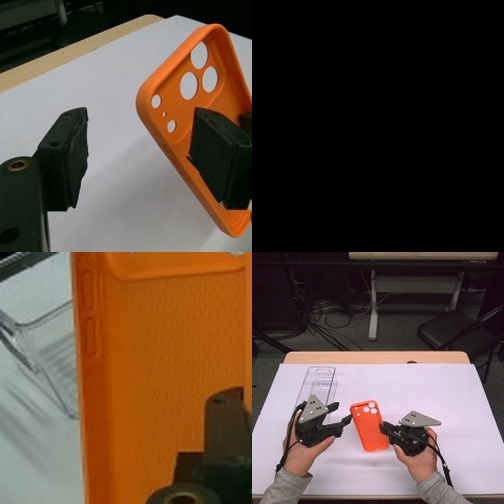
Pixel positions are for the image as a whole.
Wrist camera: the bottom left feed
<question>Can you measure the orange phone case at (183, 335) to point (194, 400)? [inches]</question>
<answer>~0.7 inches.</answer>
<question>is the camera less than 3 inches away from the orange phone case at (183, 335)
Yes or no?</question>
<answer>No.</answer>
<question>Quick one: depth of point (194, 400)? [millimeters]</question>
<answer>~123 millimeters.</answer>
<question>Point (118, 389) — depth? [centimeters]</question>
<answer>~14.6 centimeters.</answer>
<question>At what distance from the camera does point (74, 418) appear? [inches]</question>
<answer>~12.2 inches.</answer>
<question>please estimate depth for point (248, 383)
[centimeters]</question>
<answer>~8.9 centimeters.</answer>
